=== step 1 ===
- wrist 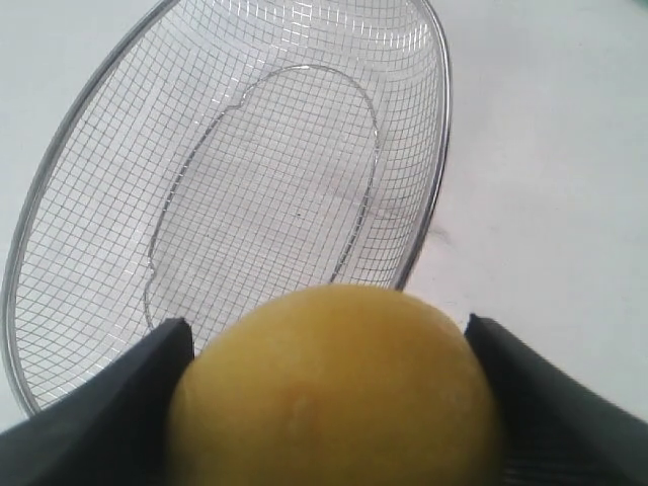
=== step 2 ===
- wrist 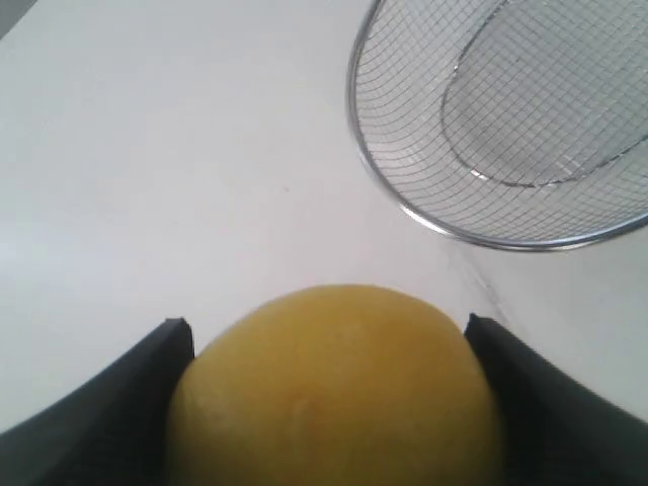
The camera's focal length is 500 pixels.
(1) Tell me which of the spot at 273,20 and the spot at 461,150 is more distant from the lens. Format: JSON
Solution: {"answer": "spot at 273,20"}
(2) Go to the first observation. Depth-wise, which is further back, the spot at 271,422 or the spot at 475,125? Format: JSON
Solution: {"answer": "spot at 475,125"}
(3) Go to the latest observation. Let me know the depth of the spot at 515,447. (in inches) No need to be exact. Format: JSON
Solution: {"answer_in": 4}
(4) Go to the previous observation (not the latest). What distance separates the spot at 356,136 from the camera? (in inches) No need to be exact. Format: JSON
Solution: {"answer_in": 13}
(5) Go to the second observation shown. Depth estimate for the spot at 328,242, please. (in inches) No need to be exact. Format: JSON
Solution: {"answer_in": 14}
